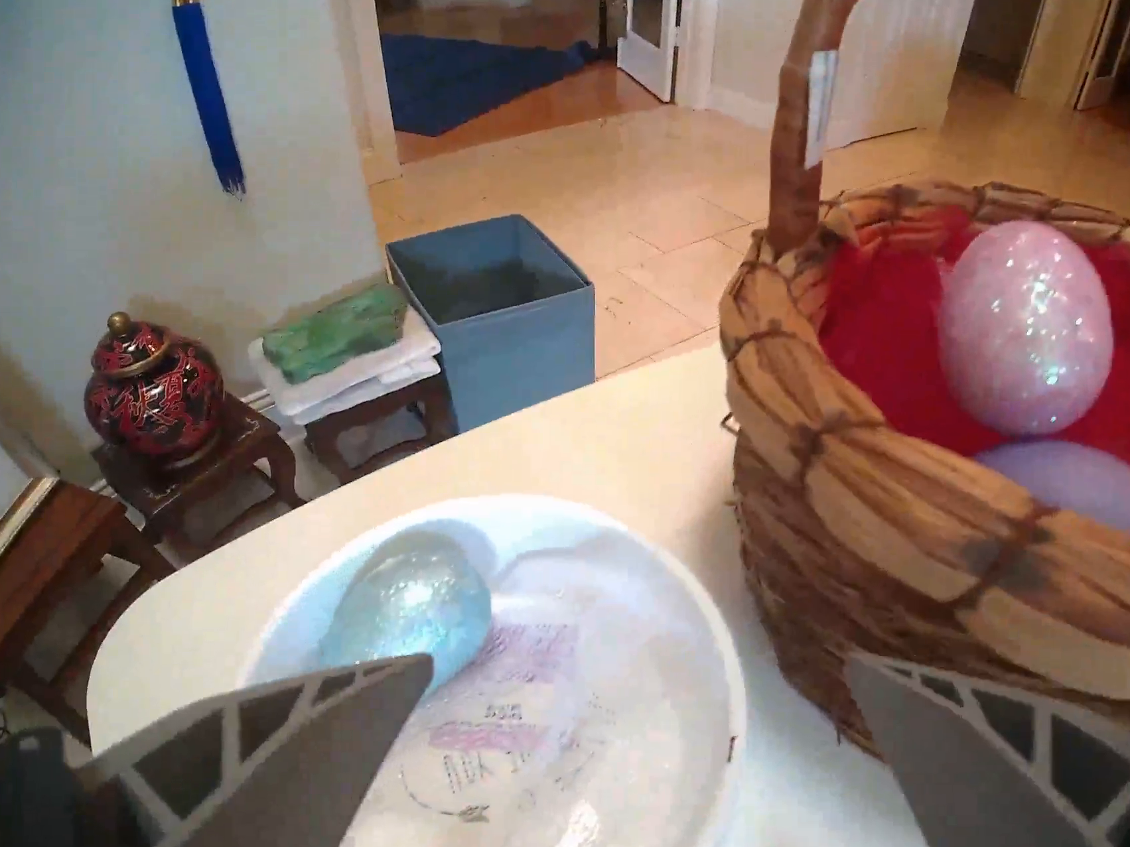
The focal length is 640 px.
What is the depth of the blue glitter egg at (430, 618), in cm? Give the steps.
True size ≈ 4.4 cm
Opposite edges: (352, 579), (482, 644)
Size in the image = √((482 - 352)² + (644 - 579)²) = 145 px
Distance = focal length × true size / size in the image = 640 × 4.4 / 145 = 19.4 cm
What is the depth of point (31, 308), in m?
0.869
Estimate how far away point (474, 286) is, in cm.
150.4
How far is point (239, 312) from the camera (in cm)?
114.9
